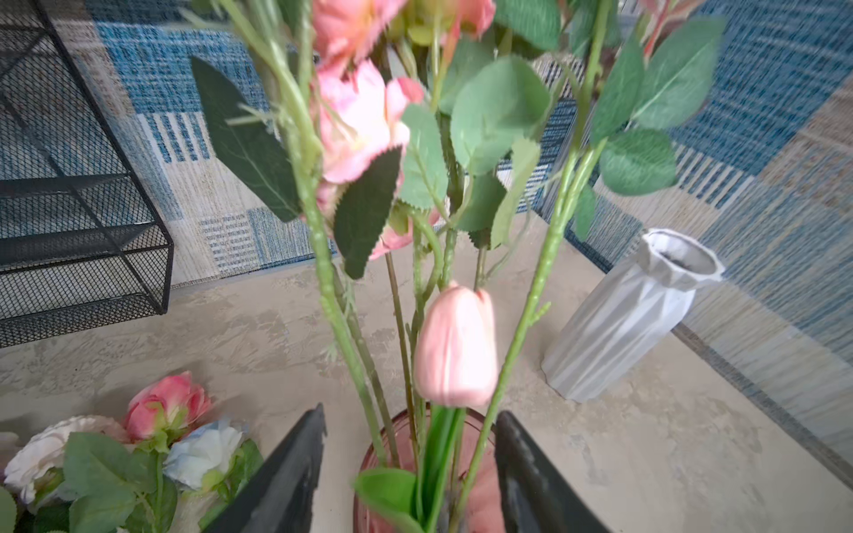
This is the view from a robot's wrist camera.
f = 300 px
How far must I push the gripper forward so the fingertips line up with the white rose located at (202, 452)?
4.8 in.
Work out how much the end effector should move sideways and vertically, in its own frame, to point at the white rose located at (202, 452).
Left 7.9 in and down 8.0 in.
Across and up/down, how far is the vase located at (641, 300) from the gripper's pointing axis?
Right 9.5 in and down 3.4 in.
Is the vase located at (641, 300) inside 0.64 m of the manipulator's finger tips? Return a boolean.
True
